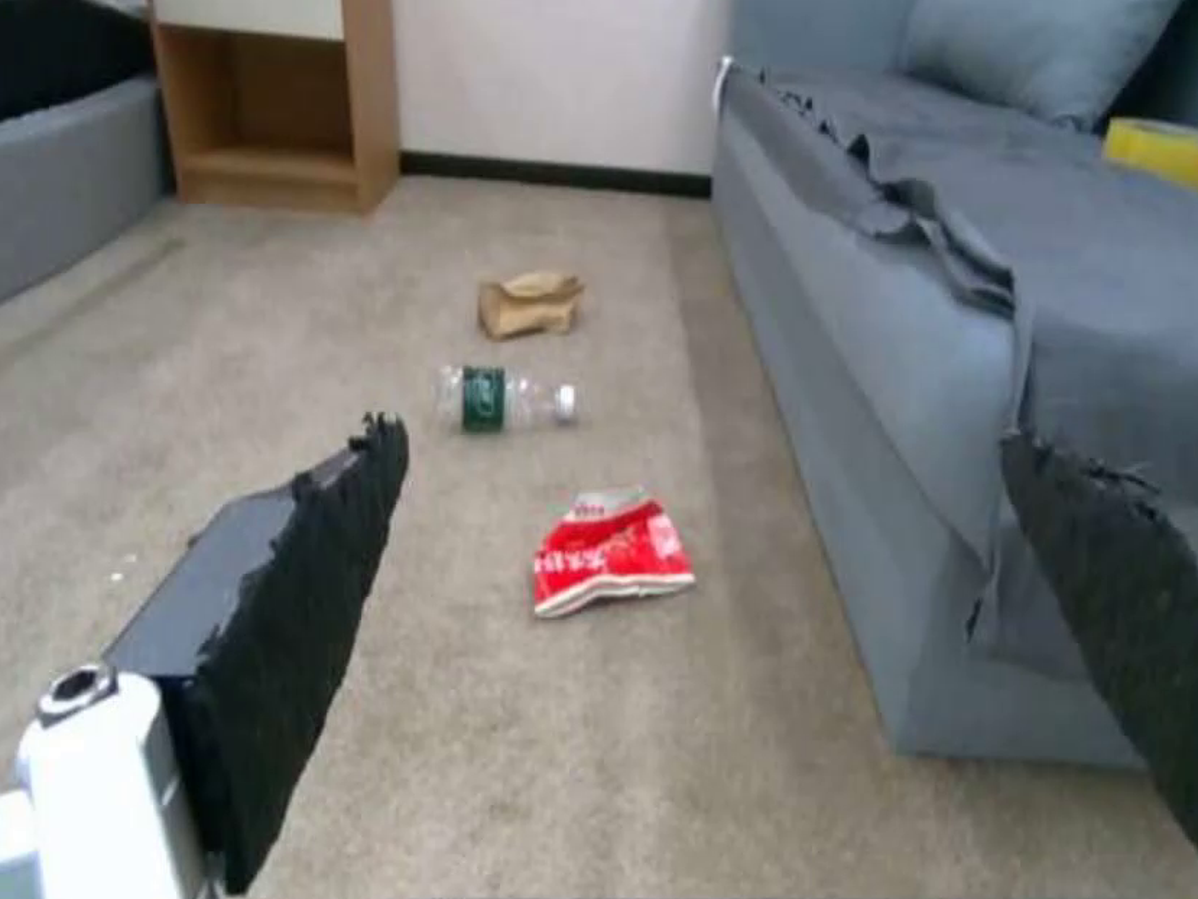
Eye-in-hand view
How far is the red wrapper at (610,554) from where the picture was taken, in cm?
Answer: 72.9 centimetres
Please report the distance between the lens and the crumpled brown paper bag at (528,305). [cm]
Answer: 117.0 centimetres
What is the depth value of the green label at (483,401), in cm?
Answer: 90.5 centimetres
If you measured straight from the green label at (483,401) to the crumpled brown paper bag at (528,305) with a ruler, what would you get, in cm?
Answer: 29.7 centimetres
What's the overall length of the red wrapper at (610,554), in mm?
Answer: 157 millimetres
